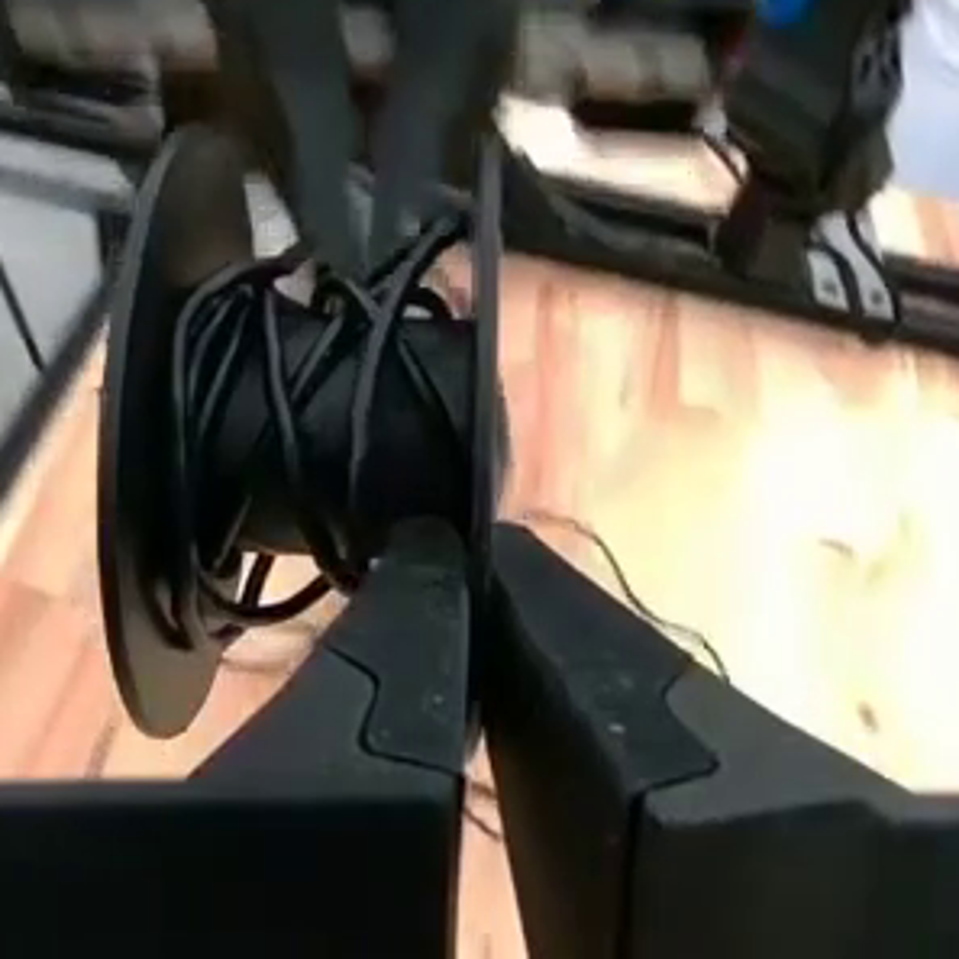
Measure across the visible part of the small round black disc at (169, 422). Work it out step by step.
Actual size ≈ 7.3 cm
Endpoints: (145, 730), (193, 129)
Size in pixels = √((193 − 145)² + (730 − 129)²) = 603 px
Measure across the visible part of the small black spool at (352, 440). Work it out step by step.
Actual size ≈ 4.2 cm
Endpoints: (101, 426), (504, 449)
Size in pixels = √((504 − 101)² + (449 − 426)²) = 404 px
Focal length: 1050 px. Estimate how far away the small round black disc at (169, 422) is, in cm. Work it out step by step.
Distance = focal length × actual size ÷ size in pixels = 1050 × 7.3 ÷ 603 = 12.7 cm
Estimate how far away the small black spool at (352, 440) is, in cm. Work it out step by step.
Distance = focal length × actual size ÷ size in pixels = 1050 × 4.2 ÷ 404 = 10.9 cm
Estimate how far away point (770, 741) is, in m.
0.063
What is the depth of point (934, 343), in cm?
64.4
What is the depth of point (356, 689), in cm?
6.8
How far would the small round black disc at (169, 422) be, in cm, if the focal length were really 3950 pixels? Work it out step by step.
Distance = focal length × actual size ÷ size in pixels = 3950 × 7.3 ÷ 603 = 47.8 cm
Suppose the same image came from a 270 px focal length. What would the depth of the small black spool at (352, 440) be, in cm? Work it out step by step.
Distance = focal length × actual size ÷ size in pixels = 270 × 4.2 ÷ 404 = 2.8 cm
